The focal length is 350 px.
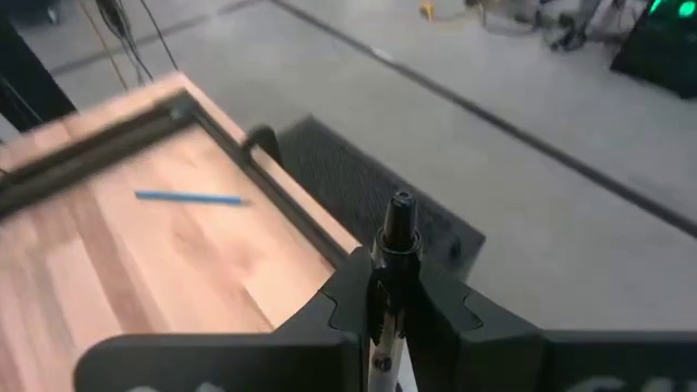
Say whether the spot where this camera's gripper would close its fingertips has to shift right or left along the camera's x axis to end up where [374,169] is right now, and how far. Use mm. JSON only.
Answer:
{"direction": "right", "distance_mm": 52}

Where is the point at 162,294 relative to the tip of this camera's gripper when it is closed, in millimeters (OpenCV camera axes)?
(-232, 97, 307)

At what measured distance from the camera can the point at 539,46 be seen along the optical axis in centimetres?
233.9

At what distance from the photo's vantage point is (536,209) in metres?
1.525

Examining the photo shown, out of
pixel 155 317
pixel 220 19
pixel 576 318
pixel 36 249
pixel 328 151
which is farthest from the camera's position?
pixel 220 19

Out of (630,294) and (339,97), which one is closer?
(630,294)

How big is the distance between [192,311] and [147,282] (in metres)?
0.075

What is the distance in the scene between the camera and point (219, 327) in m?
0.390

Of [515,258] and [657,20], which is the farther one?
[657,20]

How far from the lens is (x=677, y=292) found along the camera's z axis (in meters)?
1.275

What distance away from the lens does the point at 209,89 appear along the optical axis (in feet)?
6.997

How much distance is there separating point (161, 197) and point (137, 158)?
107 millimetres

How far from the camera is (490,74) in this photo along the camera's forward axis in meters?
2.160

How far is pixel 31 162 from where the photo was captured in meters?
0.534

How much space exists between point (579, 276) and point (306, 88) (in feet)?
5.488

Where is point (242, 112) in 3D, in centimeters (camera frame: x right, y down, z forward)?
(-60.3, -47.7, 198.7)

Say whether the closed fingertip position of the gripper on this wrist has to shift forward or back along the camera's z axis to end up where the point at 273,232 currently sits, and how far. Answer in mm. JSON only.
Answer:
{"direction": "forward", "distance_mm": 356}

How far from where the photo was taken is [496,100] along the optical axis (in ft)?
6.562

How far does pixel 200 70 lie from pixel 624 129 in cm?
248.0

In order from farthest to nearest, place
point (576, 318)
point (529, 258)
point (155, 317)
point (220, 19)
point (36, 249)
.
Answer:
1. point (220, 19)
2. point (529, 258)
3. point (576, 318)
4. point (36, 249)
5. point (155, 317)

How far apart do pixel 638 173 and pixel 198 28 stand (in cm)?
292.5

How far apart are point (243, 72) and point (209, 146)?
1875 mm

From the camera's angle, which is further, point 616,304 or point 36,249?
point 616,304

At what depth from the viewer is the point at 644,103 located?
1941 mm

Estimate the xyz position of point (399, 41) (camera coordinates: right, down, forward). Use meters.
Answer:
(0.343, -1.073, 2.432)

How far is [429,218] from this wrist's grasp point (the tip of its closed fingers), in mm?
703

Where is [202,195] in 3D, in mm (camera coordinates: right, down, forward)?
(-211, -3, 505)
